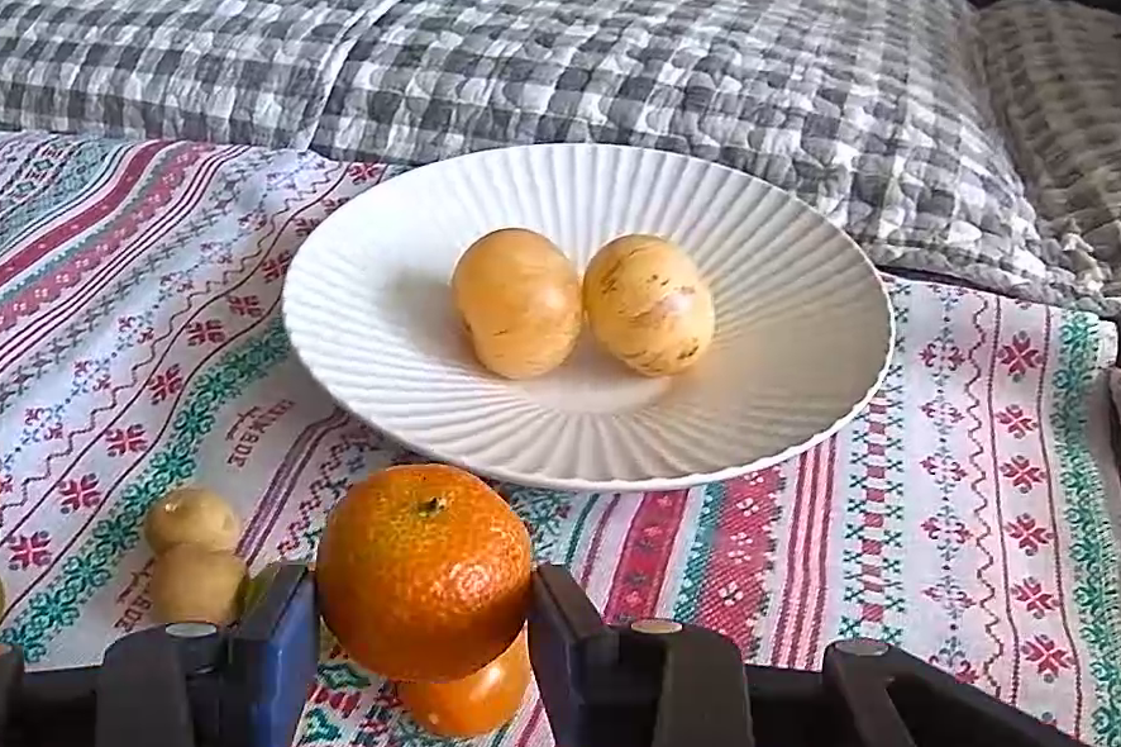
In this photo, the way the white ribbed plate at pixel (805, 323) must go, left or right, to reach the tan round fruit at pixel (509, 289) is left.
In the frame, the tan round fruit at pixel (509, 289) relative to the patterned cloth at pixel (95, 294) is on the right.
